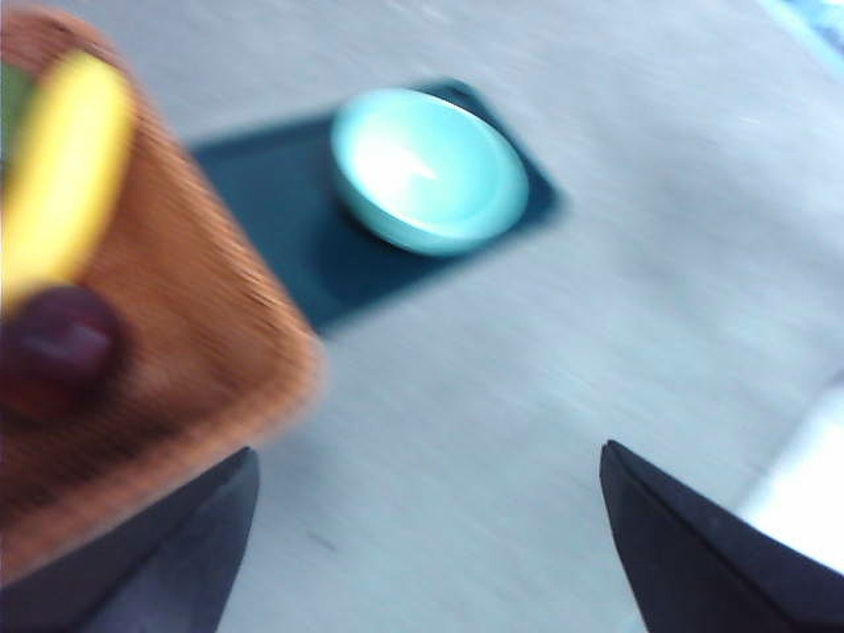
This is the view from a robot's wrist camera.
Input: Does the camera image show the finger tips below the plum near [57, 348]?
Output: yes
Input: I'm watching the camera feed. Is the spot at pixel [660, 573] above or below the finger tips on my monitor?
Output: below
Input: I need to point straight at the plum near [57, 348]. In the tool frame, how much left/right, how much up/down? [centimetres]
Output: left by 15.9 centimetres and down by 3.0 centimetres
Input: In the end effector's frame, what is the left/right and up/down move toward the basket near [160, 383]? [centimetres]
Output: left by 14.6 centimetres and down by 7.4 centimetres
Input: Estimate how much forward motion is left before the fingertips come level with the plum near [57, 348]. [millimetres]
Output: around 128 millimetres
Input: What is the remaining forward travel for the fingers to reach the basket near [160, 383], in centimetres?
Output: around 18.2 centimetres
